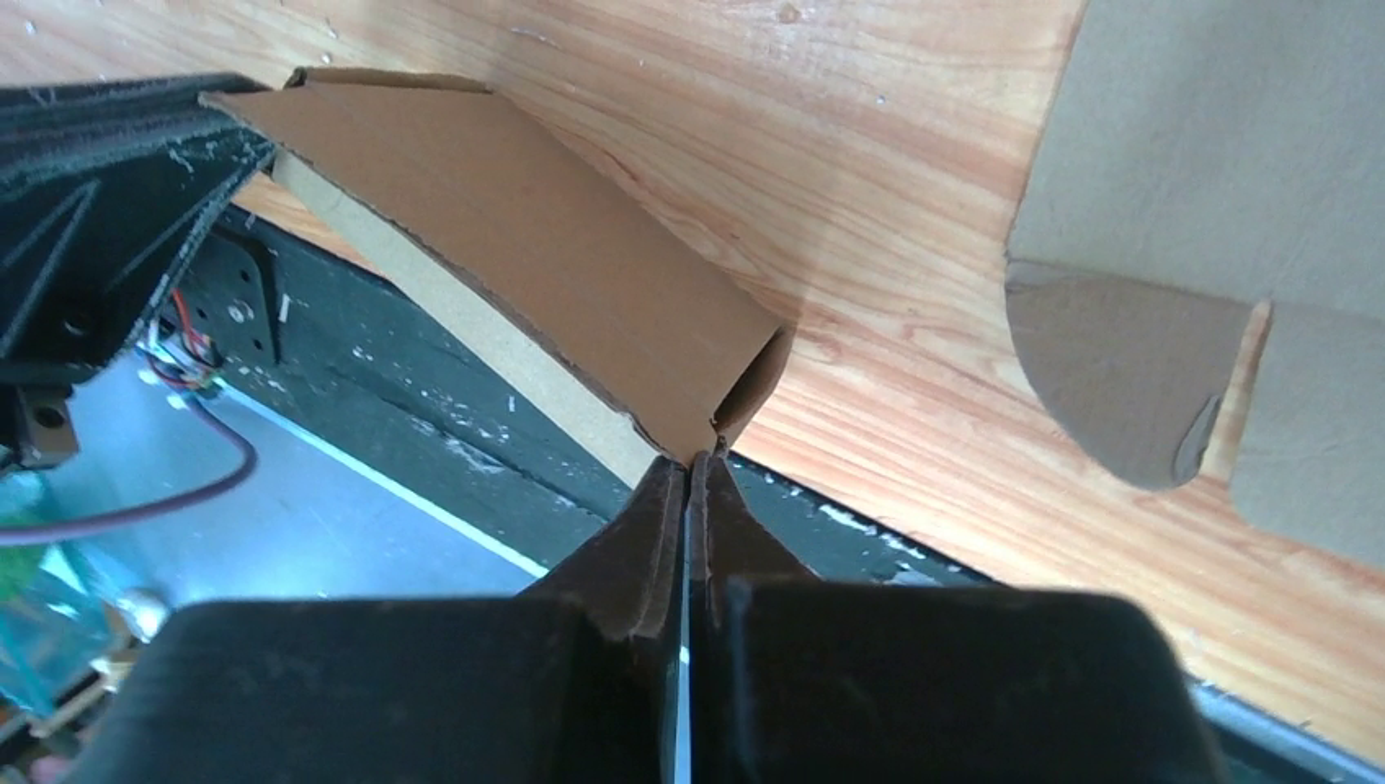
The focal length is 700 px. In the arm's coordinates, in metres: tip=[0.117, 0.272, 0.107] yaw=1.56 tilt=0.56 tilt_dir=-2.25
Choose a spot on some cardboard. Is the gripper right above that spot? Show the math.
Cardboard: pixel (603, 317)
Spot straight below the gripper: (734, 383)
Gap right in the image ≈ -0.024 m
Gap up in the image ≈ 0.023 m
Image right, in the arm's axes = (cos(yaw), sin(yaw)) = (cos(1.56), sin(1.56)) = (0.011, 1.000)
Image up, in the arm's axes = (-sin(yaw), cos(yaw)) = (-1.000, 0.011)
Move = gap right × image right + gap up × image up = -0.024 × (0.011, 1.000) + 0.023 × (-1.000, 0.011) = (-0.023, -0.024) m
New position = tip + move = (0.117, 0.272) + (-0.023, -0.024) = (0.094, 0.248) m
Length of the move = √((-0.023)² + (-0.024)²) = 0.033 m
Lined up (within 0.02 m)? 0.033 ≥ 0.02, so no
